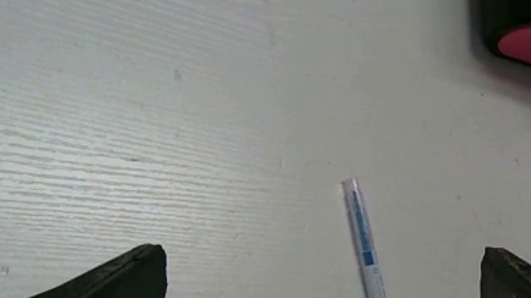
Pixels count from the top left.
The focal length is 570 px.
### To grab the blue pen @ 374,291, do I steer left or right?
I'm going with right.

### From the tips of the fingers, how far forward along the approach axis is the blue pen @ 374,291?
8.6 centimeters.

